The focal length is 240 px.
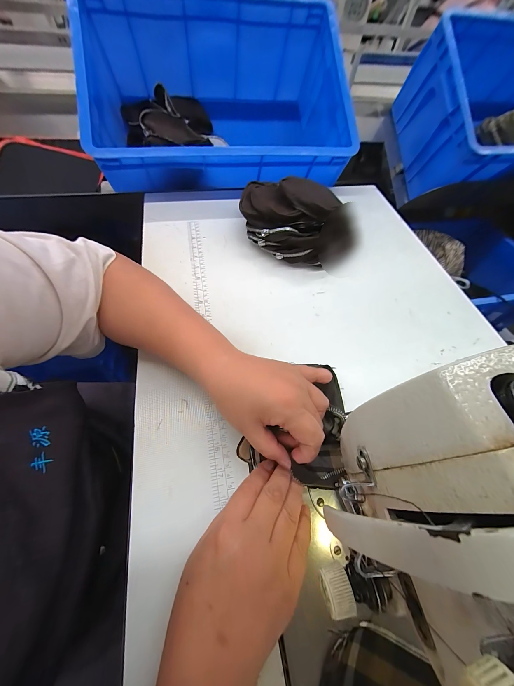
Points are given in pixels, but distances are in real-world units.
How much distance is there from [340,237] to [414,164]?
52.2 cm

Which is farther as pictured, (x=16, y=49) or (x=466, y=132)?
(x=16, y=49)

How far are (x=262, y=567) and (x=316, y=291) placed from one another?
34.0cm

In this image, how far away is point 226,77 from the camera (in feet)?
1.958

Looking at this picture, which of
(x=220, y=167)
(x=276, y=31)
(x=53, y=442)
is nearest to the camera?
(x=53, y=442)

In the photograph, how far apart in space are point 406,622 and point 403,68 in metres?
1.284

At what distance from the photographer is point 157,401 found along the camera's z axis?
11.28 inches

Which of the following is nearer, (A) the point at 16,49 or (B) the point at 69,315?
(B) the point at 69,315

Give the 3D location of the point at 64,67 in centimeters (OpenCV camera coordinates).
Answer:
(-49.3, -70.3, 61.7)

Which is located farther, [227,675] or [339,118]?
[339,118]

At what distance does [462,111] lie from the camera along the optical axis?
1.807 feet

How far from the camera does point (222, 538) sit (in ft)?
0.582

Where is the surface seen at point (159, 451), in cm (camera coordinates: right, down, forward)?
(-10.5, 11.6, 26.0)

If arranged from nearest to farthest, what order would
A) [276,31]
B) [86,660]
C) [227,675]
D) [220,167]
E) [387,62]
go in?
[227,675], [86,660], [220,167], [276,31], [387,62]

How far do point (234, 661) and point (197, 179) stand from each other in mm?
647

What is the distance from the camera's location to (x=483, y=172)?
2.004 ft

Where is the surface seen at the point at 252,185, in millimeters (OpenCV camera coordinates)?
(-9, -288, 442)

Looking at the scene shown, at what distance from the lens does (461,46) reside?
2.124ft

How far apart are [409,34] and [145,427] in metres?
2.168

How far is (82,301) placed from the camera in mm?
247

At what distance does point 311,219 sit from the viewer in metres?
0.397

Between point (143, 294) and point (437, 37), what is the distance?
0.942 metres

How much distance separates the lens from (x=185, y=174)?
0.481 meters
